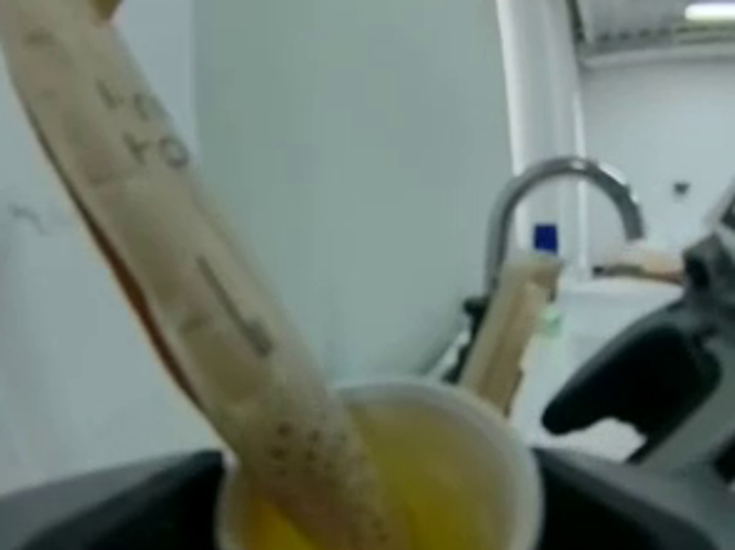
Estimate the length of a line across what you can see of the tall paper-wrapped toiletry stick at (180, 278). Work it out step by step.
True span ≈ 2.5 cm
Endpoints: (133, 305), (238, 247)
Apparent span = sqrt((238 - 133)^2 + (305 - 247)^2) = 120 px
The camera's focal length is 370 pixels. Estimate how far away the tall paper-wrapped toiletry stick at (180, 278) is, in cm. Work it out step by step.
Distance from the camera = focal length * true span / apparent span = 370 * 2.5 / 120 = 7.7 cm
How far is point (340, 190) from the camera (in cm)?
47.7
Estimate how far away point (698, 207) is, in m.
3.029
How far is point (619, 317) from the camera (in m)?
0.672
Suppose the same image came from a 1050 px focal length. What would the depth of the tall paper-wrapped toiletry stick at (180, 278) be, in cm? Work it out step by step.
Distance from the camera = focal length * true span / apparent span = 1050 * 2.5 / 120 = 21.9 cm
